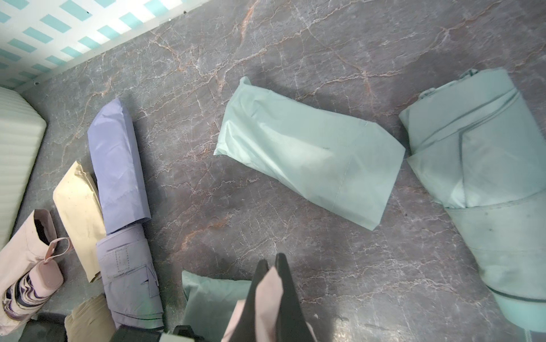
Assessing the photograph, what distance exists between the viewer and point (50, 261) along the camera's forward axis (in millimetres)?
343

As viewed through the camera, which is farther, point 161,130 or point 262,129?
point 161,130

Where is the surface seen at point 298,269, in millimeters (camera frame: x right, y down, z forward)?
(31, 101, 201)

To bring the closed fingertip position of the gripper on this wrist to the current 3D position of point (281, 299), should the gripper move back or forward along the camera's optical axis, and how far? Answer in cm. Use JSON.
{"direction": "back", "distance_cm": 2.4}

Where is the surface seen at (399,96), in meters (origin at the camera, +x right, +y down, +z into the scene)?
(0.123, -0.061, 0.179)

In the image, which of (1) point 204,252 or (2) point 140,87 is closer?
(1) point 204,252

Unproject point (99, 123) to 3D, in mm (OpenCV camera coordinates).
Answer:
(-251, -58, 283)

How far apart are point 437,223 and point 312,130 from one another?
0.130m

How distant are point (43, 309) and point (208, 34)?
21.89 inches

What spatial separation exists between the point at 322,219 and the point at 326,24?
0.193 metres

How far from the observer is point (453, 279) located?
0.516 ft

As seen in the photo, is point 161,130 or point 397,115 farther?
point 161,130

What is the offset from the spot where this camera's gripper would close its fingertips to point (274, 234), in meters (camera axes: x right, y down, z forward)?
(0.006, 0.021, 0.117)

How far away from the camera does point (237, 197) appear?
0.232m

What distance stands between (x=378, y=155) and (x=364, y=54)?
10.1 centimetres

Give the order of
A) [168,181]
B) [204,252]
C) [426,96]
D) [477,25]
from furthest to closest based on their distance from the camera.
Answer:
[168,181] → [204,252] → [477,25] → [426,96]

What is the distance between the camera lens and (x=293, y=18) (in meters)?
0.221

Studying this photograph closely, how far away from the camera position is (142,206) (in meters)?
0.255

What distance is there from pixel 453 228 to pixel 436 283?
0.046m

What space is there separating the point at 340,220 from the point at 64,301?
0.496 m

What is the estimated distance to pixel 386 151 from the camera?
160mm

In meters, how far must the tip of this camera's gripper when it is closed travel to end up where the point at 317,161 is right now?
0.107

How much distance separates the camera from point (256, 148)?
0.635ft

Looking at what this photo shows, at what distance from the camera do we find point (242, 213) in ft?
0.749

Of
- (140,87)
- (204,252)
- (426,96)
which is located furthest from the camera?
(140,87)

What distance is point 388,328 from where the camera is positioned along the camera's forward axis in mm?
170

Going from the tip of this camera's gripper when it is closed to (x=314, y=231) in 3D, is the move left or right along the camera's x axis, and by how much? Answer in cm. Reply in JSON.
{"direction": "right", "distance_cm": 4.7}
